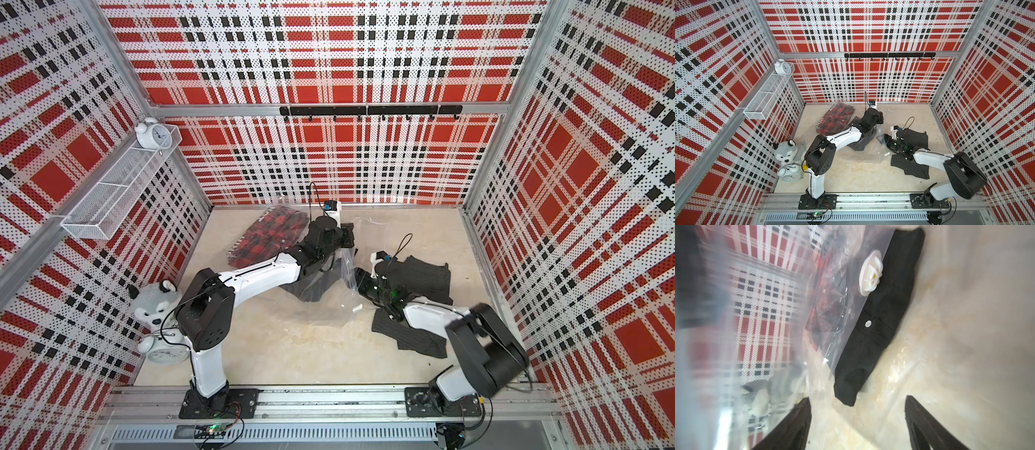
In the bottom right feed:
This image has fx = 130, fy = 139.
In the real world, how wide is the round white valve located at [870, 273] in m?
0.028 meters
How far is the folded shirt located at [880, 326] from the round white valve located at [870, 273] in m?
0.068 meters
depth of the round white valve located at [870, 273]
(Unit: m)
0.163 meters
